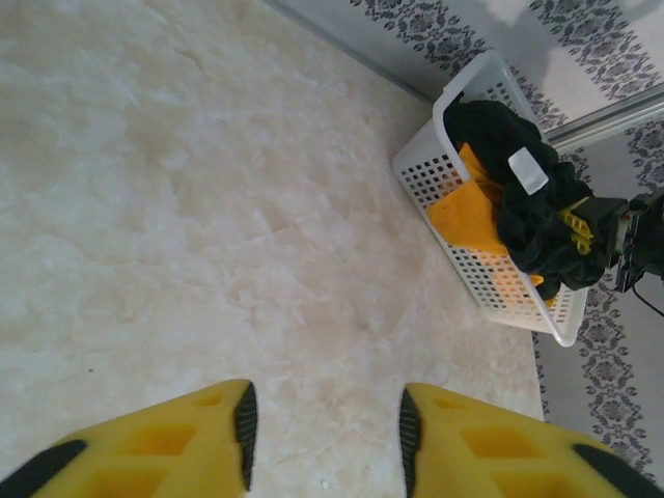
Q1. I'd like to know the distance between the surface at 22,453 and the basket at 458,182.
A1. Close to 42.5 cm.

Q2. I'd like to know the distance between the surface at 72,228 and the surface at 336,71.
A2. Close to 35.4 cm.

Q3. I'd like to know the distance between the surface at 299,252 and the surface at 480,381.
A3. Close to 32.6 cm.

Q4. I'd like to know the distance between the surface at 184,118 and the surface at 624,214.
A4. Close to 43.8 cm.

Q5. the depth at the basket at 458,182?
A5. Its depth is about 44.0 cm.

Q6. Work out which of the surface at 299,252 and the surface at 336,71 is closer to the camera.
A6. the surface at 299,252

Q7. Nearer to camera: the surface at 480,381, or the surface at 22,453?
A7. The nearer one is the surface at 22,453.

